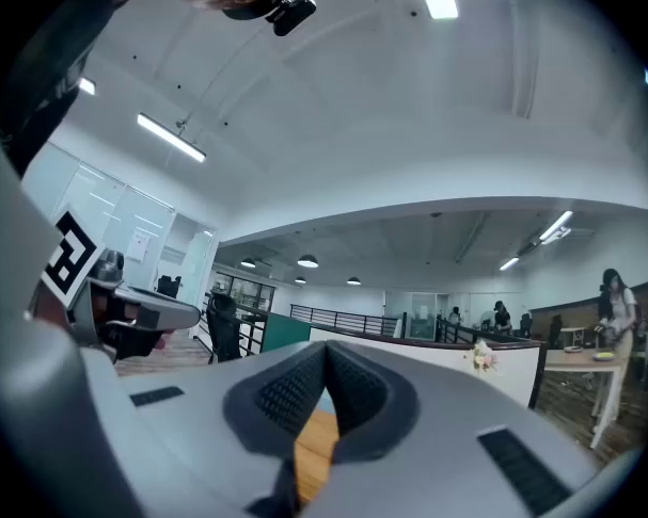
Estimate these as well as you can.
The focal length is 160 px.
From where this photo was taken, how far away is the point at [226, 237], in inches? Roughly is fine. 122 in
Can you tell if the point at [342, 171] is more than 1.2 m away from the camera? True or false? True
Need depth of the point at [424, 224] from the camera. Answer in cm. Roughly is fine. 396 cm
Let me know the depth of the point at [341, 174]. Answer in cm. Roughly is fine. 191 cm
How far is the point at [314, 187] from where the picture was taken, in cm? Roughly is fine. 210 cm
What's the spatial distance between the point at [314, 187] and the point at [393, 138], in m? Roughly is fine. 1.22 m
